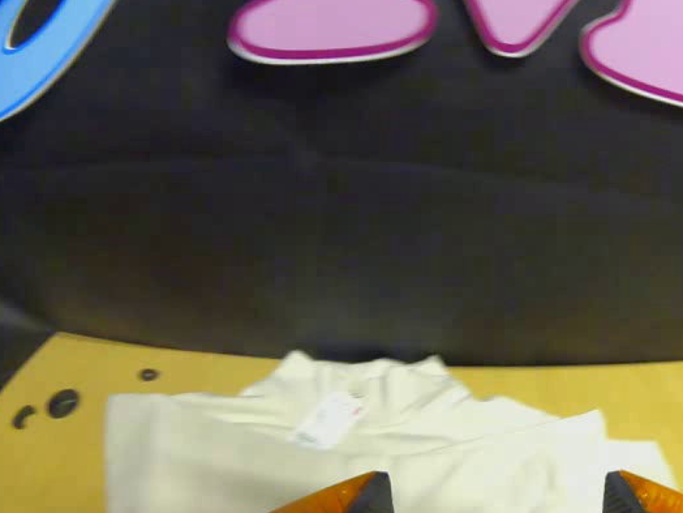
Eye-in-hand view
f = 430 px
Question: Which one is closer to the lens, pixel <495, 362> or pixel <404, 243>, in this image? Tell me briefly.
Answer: Going with pixel <404, 243>.

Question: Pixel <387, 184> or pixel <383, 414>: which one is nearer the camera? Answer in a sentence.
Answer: Pixel <387, 184> is the nearer one.

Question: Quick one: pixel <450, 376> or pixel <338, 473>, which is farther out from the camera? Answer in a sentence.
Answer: That would be pixel <450, 376>.

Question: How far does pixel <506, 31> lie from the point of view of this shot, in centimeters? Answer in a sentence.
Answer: The camera is 20.2 cm from pixel <506, 31>.

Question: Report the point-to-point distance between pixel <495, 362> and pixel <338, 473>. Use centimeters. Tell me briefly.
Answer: Close to 20.2 cm.

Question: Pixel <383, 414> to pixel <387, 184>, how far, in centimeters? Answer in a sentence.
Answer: I get 22.8 cm.

